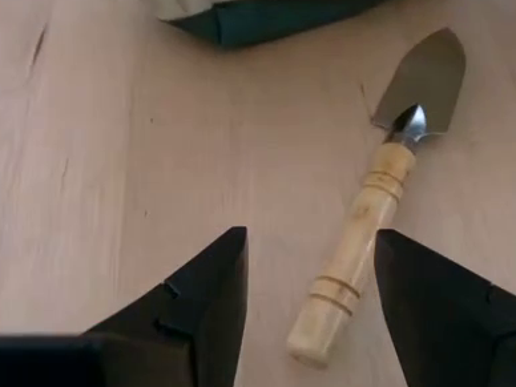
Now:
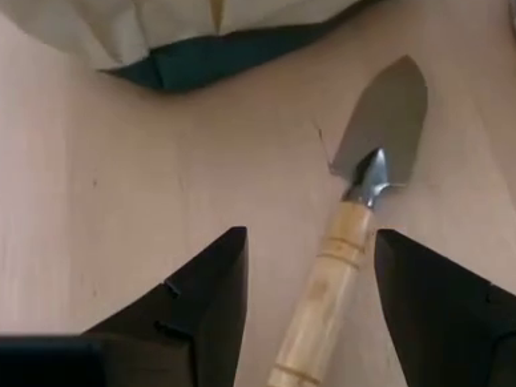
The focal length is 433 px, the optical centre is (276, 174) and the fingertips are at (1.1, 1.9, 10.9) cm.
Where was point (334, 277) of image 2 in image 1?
[375, 204]
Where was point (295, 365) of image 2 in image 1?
[337, 273]
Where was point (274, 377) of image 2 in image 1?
[317, 286]
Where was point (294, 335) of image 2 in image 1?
[337, 250]
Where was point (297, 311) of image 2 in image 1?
[340, 230]
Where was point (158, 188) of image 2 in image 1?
[211, 131]
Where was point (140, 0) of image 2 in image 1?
out of view
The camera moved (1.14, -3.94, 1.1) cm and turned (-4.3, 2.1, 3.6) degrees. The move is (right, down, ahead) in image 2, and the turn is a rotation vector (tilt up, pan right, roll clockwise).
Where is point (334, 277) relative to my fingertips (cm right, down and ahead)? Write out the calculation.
Match in image 1: (375, 204)
Lens distortion: small
Corrected for the turn = (375, 204) rotated by (4.3, -2.1, -3.6) degrees = (359, 166)
Disparity in y = 166 − 277 = -111 px
Pixels from centre = 166 − 174 = -8 px
Depth = (focal length × move down − pixels from centre × move ahead) / disparity = (433 × (-3.94) − (-8) × 1.1) / (-111) = (-1706.02 − (-8.8)) / (-111) = -1697.22 / (-111) = 15.3 cm
Right of the camera = (x − centre x) × depth / focal length = (334 − 276) × 15.3 / 433 = 2.0 cm
Down from the camera = (y − centre y) × depth / focal length = (277 − 174) × 15.3 / 433 = 3.6 cm
Offset = (right, down, depth) − fingertips = (2.0, 3.6, 15.3) − (1.1, 1.9, 10.9) = (0.9, 1.7, 4.4) cm
Between the fingers? no
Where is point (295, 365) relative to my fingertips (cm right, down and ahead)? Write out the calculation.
Match in image 1: (337, 273)
Lens distortion: small
Corrected for the turn = (337, 273) rotated by (4.3, -2.1, -3.6) degrees = (325, 236)
Disparity in y = 236 − 365 = -129 px
Pixels from centre = 236 − 174 = 62 px
Depth = (focal length × move down − pixels from centre × move ahead) / disparity = (433 × (-3.94) − 62 × 1.1) / (-129) = (-1706.02 − 68.2) / (-129) = -1774.22 / (-129) = 13.8 cm
Right of the camera = (x − centre x) × depth / focal length = (295 − 276) × 13.8 / 433 = 0.6 cm
Down from the camera = (y − centre y) × depth / focal length = (365 − 174) × 13.8 / 433 = 6.1 cm
Offset = (right, down, depth) − fingertips = (0.6, 6.1, 13.8) − (1.1, 1.9, 10.9) = (-0.5, 4.2, 2.9) cm
Between the fingers? no
